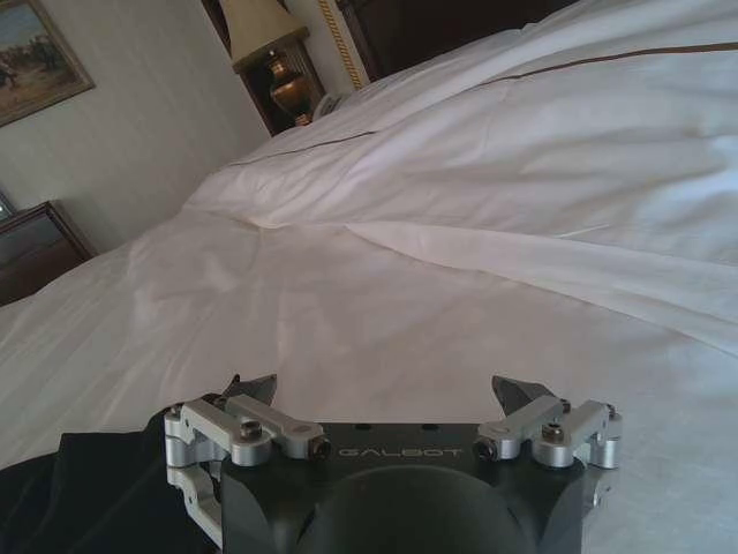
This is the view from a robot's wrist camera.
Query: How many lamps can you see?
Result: I can see one lamp.
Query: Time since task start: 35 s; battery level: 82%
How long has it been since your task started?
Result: 35 seconds
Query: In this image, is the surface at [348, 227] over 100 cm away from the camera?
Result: No.
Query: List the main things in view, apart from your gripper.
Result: Bed with white bedding, lamp, framed picture, wooden furniture, dark fabric
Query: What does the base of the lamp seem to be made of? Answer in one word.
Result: Metal
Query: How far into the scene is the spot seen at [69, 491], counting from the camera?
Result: 32.7 cm.
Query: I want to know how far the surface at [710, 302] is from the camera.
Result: 20.9 cm.
